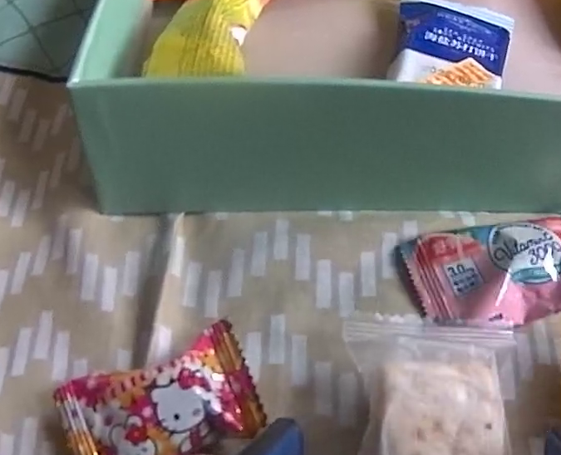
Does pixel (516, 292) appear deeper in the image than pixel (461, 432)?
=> Yes.
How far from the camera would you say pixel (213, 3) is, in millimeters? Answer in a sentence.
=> The distance from the camera to pixel (213, 3) comes out to 219 millimetres.
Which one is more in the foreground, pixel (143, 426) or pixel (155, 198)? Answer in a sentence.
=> Of pixel (143, 426) and pixel (155, 198), the shallower in depth is pixel (143, 426).
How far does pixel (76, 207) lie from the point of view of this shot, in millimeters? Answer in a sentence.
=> The camera sees pixel (76, 207) at a depth of 208 millimetres.
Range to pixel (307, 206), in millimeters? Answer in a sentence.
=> The camera is separated from pixel (307, 206) by 205 millimetres.
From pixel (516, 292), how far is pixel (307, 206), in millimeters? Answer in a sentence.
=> The actual distance between pixel (516, 292) and pixel (307, 206) is close to 74 millimetres.
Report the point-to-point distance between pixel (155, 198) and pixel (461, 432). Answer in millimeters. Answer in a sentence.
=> The distance of pixel (155, 198) from pixel (461, 432) is about 119 millimetres.
